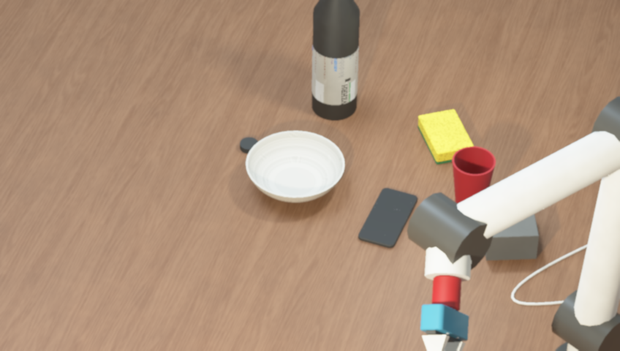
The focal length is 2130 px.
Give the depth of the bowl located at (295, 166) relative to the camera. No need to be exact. Approximately 13ft.
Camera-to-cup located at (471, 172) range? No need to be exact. Roughly 13ft.
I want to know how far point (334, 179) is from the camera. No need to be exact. Somewhere near 13ft.
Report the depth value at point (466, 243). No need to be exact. 11ft from the camera.
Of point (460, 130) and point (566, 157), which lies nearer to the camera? Point (566, 157), by the look of it.
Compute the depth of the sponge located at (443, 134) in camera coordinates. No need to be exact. Approximately 13ft.
